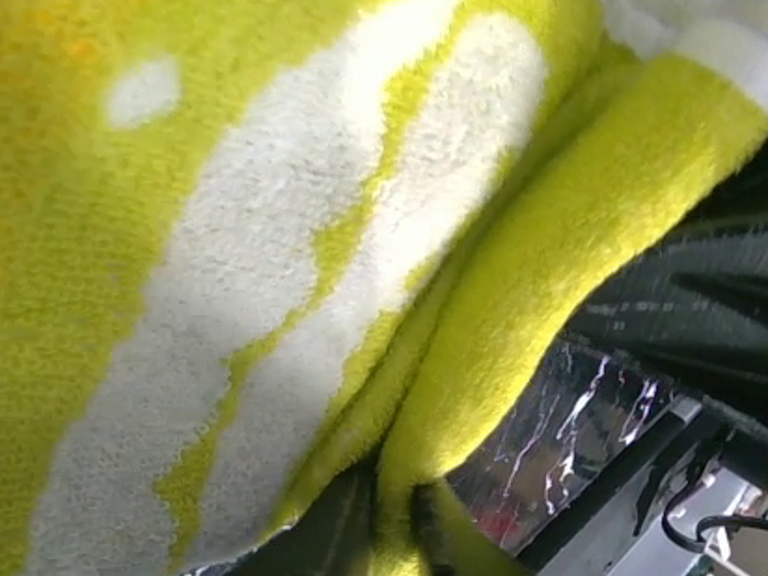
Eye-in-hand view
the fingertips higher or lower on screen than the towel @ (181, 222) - Lower
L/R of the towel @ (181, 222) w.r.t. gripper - Left
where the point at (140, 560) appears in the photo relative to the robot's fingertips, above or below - Below
